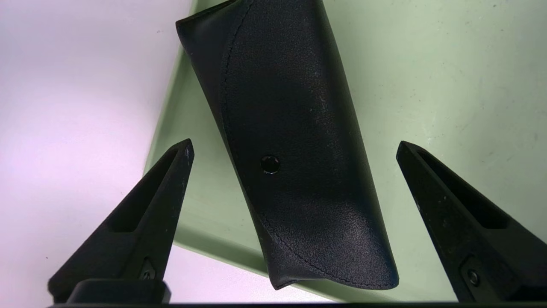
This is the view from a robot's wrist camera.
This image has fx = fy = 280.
Input: Kindly provide the distance between the small round snap @ (x=269, y=164) and the black flap case @ (x=290, y=145). Roughly is fine.
Output: 14 millimetres.
Input: Report the depth value at the black flap case @ (x=290, y=145). Roughly is fine.
Output: 130 millimetres.
Input: Along the viewing direction, how far away is the spot at pixel (x=68, y=31)? Roughly is fine.
Output: 162 millimetres.
